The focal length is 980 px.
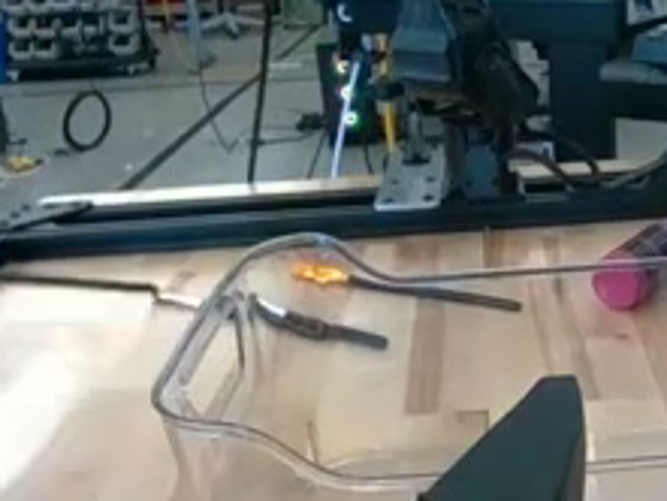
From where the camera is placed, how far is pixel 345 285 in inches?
19.45

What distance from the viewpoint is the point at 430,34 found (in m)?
0.673

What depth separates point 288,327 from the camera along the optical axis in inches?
18.28

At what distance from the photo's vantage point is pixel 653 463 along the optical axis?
1.061 feet

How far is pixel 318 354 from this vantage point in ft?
1.440

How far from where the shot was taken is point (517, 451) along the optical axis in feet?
0.275
